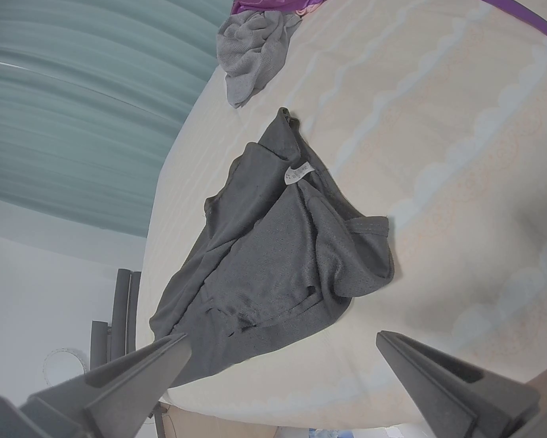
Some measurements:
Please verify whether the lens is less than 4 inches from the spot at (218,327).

no

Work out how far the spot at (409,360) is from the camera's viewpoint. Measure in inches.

2.2

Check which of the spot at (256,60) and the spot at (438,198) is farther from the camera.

spot at (256,60)

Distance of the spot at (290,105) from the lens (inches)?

10.2

